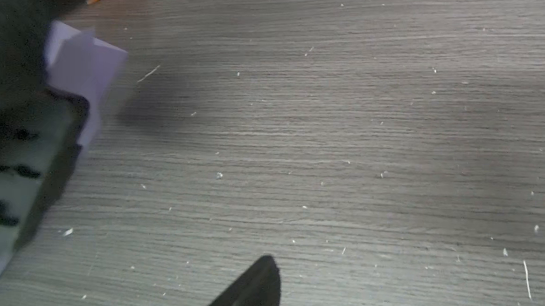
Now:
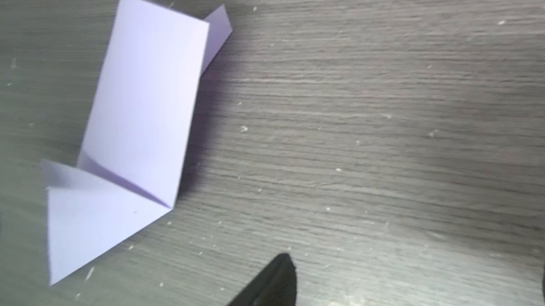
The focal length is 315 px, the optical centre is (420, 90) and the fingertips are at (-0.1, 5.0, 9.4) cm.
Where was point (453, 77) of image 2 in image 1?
[399, 131]
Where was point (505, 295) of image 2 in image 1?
[436, 299]
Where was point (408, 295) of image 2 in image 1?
out of view
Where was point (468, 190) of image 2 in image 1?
[409, 218]
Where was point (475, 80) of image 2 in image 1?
[415, 134]
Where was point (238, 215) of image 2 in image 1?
[207, 253]
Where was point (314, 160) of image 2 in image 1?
[284, 200]
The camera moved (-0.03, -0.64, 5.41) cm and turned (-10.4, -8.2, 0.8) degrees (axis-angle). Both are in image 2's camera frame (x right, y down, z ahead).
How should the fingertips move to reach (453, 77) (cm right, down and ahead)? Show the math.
Same point in image 1: (399, 131)
Lens distortion: small
Without the rotation = (399, 131) rotated by (10.4, 8.2, -0.8) degrees = (444, 73)
Shift in x = 444 - 453 = -9 px, too small to triangulate
Depth ≈ 15.3 cm
Right of the camera = (x - centre x) * depth / focal length = (453 - 420) * 15.3 / 315 = 1.6 cm
Down from the camera = (y - centre y) * depth / focal length = (77 - 90) * 15.3 / 315 = -0.6 cm
From the fingertips = (right, down, depth) - fingertips = (1.6, -0.6, 15.3) - (-0.1, 5.0, 9.4) = (1.7, -5.6, 5.9) cm
Would the fingertips close on that exact spot? no
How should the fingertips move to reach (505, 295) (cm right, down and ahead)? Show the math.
Same point in image 1: (436, 299)
Lens distortion: small
Without the rotation = (436, 299) rotated by (10.4, 8.2, -0.8) degrees = (481, 227)
Shift in y = 227 - 295 = -68 px
Pixels from centre = 227 - 90 = 137 px
Depth = (focal length * move down - pixels from centre * move ahead) / shift = (315 * (-0.64) - 137 * 5.41) / (-68) = (-201.6 - 741.17) / (-68) = -942.77 / (-68) = 13.9 cm
Right of the camera ≈ 3.8 cm
Down from the camera ≈ 8.5 cm
From the fingertips = (right, down, depth) - fingertips = (3.8, 8.5, 13.9) - (-0.1, 5.0, 9.4) = (3.9, 3.5, 4.5) cm
Would the fingertips close on that exact spot? no
